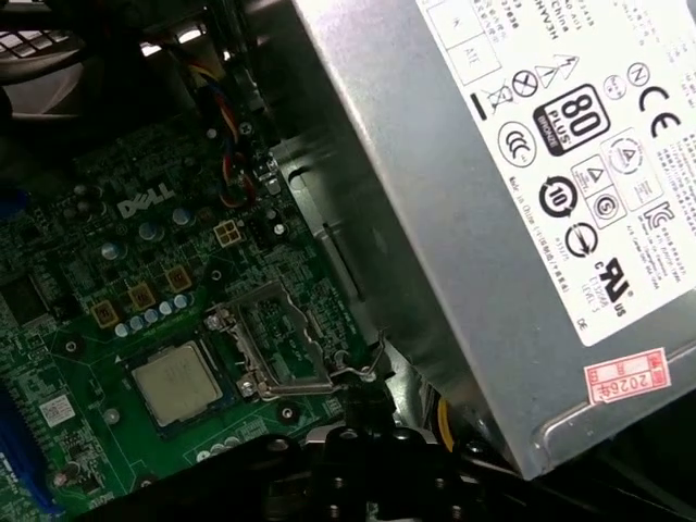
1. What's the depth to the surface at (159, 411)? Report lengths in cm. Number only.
19.9
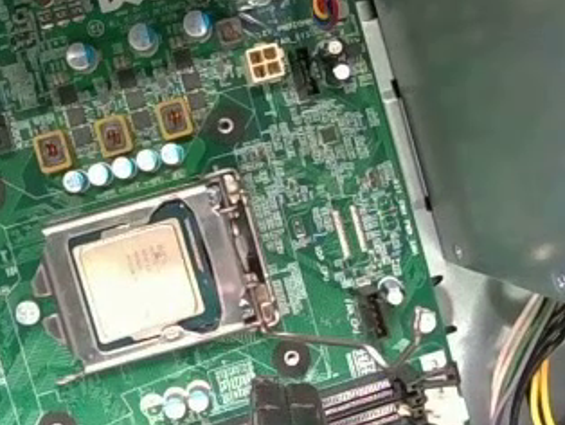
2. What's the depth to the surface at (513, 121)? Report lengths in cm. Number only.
16.4
